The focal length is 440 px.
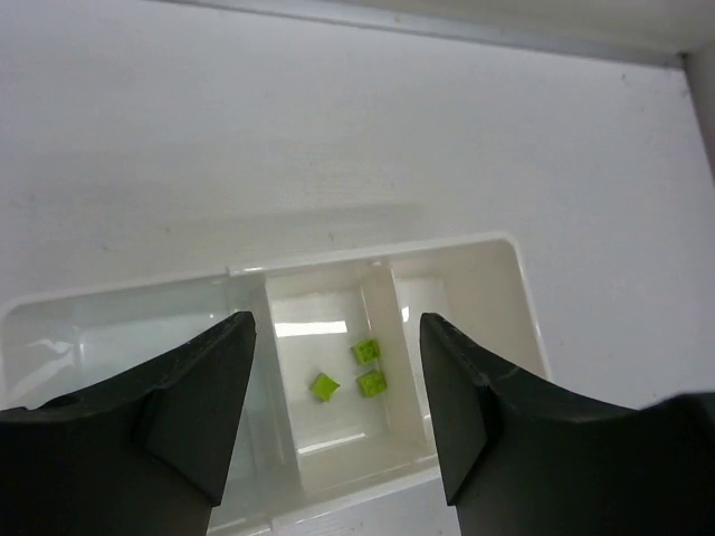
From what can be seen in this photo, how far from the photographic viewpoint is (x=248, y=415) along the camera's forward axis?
0.316 m

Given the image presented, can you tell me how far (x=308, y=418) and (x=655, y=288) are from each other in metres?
0.397

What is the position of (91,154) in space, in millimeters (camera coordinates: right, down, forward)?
(-200, -89, 321)

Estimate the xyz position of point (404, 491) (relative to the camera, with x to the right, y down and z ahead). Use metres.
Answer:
(0.035, 0.173, 0.345)

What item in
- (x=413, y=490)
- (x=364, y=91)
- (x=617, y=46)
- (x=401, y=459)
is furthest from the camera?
(x=617, y=46)

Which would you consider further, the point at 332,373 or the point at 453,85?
the point at 453,85

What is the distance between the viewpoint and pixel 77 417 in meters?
0.059

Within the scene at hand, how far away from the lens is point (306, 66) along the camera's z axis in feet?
1.281

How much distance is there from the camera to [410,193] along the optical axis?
39.8 cm

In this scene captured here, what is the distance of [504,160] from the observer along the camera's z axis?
1.442 feet

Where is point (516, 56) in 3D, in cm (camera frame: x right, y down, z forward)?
(17.1, -23.8, 47.4)

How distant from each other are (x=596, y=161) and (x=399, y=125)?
0.772ft

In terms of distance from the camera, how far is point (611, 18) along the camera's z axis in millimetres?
496

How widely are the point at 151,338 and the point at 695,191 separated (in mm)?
611

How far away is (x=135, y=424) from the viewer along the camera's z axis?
0.068 meters

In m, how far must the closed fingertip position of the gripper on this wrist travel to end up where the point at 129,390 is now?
0.078

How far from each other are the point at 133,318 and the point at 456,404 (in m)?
0.268

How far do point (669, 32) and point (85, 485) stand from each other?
717mm

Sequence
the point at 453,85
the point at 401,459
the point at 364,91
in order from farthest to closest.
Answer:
1. the point at 453,85
2. the point at 364,91
3. the point at 401,459

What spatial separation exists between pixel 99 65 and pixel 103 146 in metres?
0.068

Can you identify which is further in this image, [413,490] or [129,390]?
[413,490]

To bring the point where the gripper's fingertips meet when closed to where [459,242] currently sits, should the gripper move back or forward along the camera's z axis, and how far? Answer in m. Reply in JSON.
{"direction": "forward", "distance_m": 0.145}

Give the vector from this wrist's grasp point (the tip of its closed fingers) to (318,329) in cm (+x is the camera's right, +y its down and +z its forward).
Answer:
(-2.7, 2.7, 19.4)

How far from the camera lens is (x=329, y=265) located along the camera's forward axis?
268mm

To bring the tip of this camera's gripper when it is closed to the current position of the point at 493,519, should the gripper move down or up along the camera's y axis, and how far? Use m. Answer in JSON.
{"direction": "down", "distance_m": 0.028}

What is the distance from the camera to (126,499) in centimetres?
6.8
